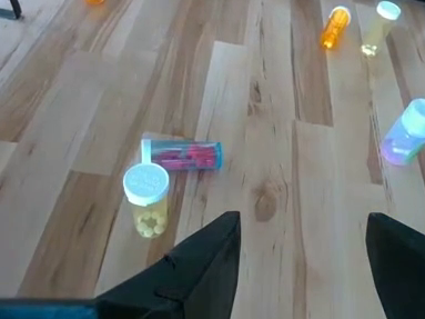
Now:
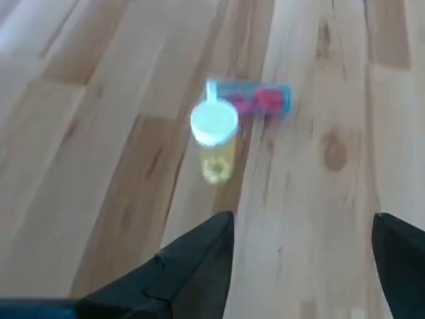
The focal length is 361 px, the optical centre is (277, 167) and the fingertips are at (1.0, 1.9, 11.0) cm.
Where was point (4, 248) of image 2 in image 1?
out of view
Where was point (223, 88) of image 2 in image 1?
[158, 145]
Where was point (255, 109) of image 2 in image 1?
[189, 165]
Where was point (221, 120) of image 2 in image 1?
[154, 180]
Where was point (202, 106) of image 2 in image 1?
[136, 166]
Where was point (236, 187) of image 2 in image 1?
[170, 240]
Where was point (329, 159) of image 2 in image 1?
[258, 210]
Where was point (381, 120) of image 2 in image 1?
[306, 172]
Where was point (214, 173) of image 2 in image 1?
[148, 228]
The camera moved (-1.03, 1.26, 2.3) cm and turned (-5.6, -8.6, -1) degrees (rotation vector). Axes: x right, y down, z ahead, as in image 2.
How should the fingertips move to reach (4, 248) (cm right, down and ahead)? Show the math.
Same point in image 1: out of view, so can't triangulate
Depth by eye ≈ 21.8 cm
Right of the camera ≈ -16.7 cm
Down from the camera ≈ 5.0 cm
Offset = (right, down, depth) − fingertips = (-16.7, 5.0, 21.8) − (1.0, 1.9, 11.0) = (-17.7, 3.1, 10.8) cm
Is that point where the fingertips would close? no
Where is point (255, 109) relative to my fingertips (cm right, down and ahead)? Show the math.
Same point in image 1: (189, 165)
Lens distortion: small
Without the rotation = (189, 165) rotated by (5.6, 8.6, 1) degrees = (245, 129)
Disparity in y = 129 − 109 = 20 px
Pixels from centre = 129 − 167 = -38 px
Depth = (focal length × move down − pixels from centre × move ahead) / disparity = (361 × 1.26 − (-38) × 2.3) / 20 = (454.86 − (-87.4)) / 20 = 542.26 / 20 = 27.1 cm
Right of the camera = (x − centre x) × depth / focal length = (255 − 277) × 27.1 / 361 = -1.7 cm
Down from the camera = (y − centre y) × depth / focal length = (109 − 167) × 27.1 / 361 = -4.4 cm
Offset = (right, down, depth) − fingertips = (-1.7, -4.4, 27.1) − (1.0, 1.9, 11.0) = (-2.7, -6.3, 16.1) cm
Is that point where the fingertips would close? no
